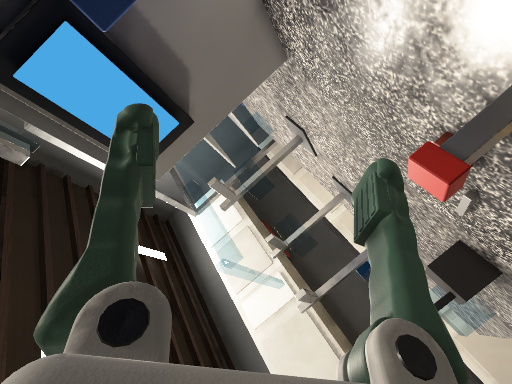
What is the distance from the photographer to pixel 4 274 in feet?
9.254

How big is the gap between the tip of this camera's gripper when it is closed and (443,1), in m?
0.342

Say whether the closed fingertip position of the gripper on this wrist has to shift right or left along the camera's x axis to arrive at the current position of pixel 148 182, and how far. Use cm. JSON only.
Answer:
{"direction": "left", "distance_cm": 4.3}

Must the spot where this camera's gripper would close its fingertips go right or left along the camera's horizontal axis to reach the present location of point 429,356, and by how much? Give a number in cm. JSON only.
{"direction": "right", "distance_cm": 3.6}

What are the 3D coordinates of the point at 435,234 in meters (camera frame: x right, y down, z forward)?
(0.607, 0.144, 0.908)

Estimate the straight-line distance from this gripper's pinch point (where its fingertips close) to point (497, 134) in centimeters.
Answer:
20.0

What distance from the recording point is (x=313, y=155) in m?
1.673

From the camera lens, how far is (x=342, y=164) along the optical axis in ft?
4.084

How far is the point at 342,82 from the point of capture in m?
0.657

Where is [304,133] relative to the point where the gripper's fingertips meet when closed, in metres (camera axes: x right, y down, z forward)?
(0.244, -0.282, 1.239)

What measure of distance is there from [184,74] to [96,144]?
11.62 inches

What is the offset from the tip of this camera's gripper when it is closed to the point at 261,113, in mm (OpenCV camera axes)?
(41, -624, 2058)

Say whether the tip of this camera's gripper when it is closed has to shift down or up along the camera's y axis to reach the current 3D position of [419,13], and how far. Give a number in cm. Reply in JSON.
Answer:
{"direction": "up", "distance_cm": 21.3}

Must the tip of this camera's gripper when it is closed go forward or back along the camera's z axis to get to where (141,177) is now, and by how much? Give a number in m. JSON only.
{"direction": "back", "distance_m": 0.040}

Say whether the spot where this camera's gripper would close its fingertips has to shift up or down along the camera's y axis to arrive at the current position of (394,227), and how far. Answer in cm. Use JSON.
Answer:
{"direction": "down", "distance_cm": 3.1}

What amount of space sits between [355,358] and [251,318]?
4.384 metres

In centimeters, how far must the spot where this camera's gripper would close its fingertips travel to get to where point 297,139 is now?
140.2

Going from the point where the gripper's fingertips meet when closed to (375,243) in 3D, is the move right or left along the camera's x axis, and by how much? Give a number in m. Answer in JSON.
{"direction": "right", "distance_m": 0.043}

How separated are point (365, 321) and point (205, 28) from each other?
4.683 meters

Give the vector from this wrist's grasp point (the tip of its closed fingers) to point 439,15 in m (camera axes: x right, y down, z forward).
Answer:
(0.219, -0.197, 0.192)
